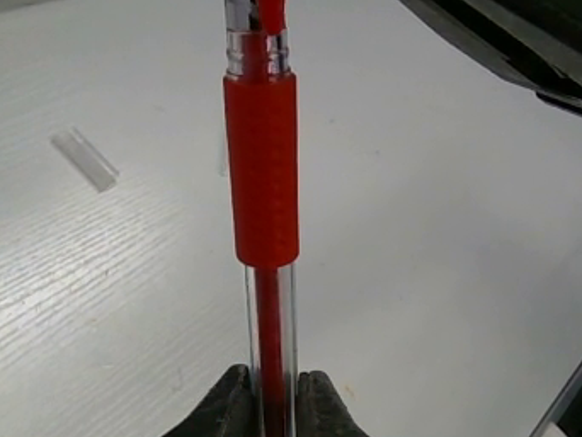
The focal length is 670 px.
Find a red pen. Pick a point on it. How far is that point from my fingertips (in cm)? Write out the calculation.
Where the fingertips would meet: pixel (278, 381), depth ≈ 14.9 cm
Red pen: pixel (259, 82), depth ≈ 9.4 cm
Ahead = object depth − fingertip depth = 9.4 − 14.9 = -5.5 cm
Right of the fingertips ≈ -0.1 cm
Down from the fingertips ≈ -4.8 cm
Distance = √(ahead² + right² + down²) = √((-5.5)² + (-0.1)² + (-4.8)²) = 7.3 cm
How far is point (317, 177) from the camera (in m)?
0.494
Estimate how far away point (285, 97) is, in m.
0.097
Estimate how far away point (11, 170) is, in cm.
38.8
